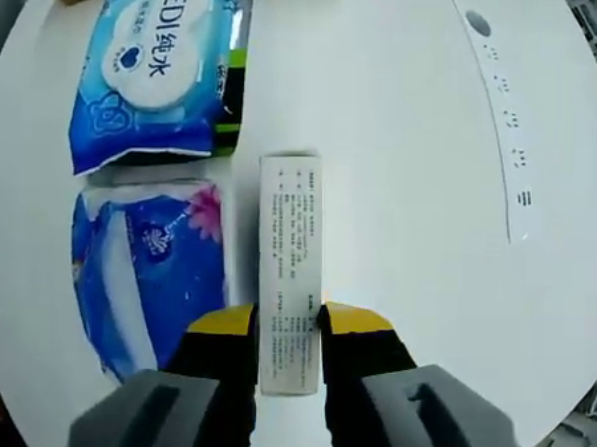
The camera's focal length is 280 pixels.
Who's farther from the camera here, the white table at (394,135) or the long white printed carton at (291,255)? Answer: The white table is farther.
